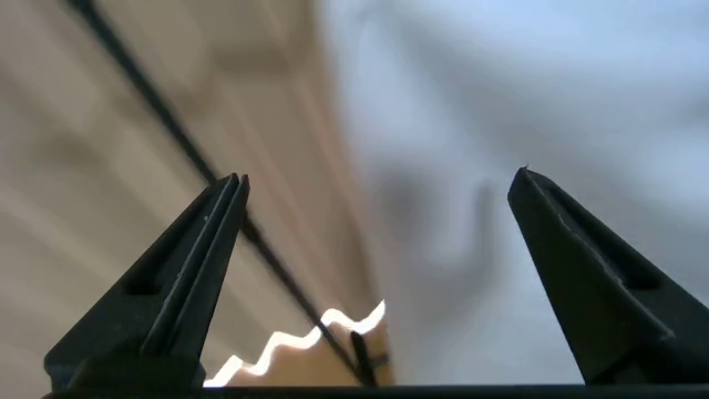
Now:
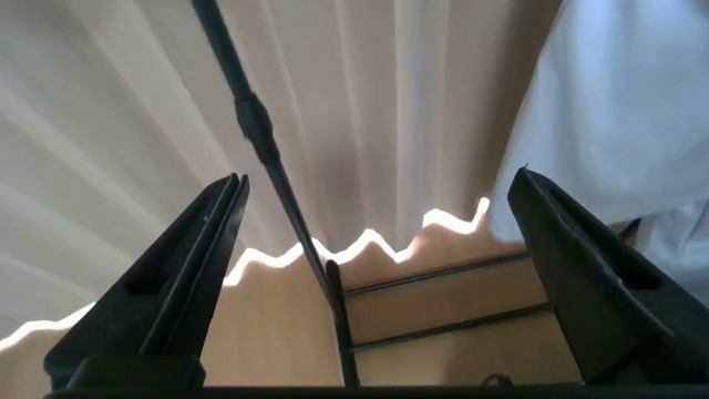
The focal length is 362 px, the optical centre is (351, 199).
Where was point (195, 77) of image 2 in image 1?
[188, 176]
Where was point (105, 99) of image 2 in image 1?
[117, 206]
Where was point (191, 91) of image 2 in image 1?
[186, 188]
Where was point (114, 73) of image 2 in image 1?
[122, 184]
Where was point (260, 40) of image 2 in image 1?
[236, 137]
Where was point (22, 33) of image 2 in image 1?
[52, 166]
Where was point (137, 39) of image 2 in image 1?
[138, 154]
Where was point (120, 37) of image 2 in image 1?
[124, 155]
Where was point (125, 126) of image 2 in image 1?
[136, 227]
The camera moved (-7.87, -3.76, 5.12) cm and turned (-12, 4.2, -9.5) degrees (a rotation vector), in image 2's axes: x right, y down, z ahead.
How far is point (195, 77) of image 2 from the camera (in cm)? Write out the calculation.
Same point in image 1: (188, 176)
Lens distortion: small
Without the rotation = (188, 176) rotated by (12, -4.2, 9.5) degrees = (160, 64)
Shift in x = 160 - 195 = -35 px
Pixels from centre = 160 - 351 = -191 px
Depth = (focal length * move right - pixels from centre * move ahead) / shift = (362 * (-7.87) - (-191) * 5.12) / (-35) = (-2848.94 - (-977.92)) / (-35) = -1871.02 / (-35) = 53.5 cm
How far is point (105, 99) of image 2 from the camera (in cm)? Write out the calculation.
Same point in image 1: (117, 206)
Lens distortion: small
Without the rotation = (117, 206) rotated by (12, -4.2, 9.5) degrees = (78, 83)
Shift in x = 78 - 105 = -27 px
Pixels from centre = 78 - 351 = -273 px
Depth = (focal length * move right - pixels from centre * move ahead) / shift = (362 * (-7.87) - (-273) * 5.12) / (-27) = (-2848.94 - (-1397.76)) / (-27) = -1451.18 / (-27) = 53.7 cm
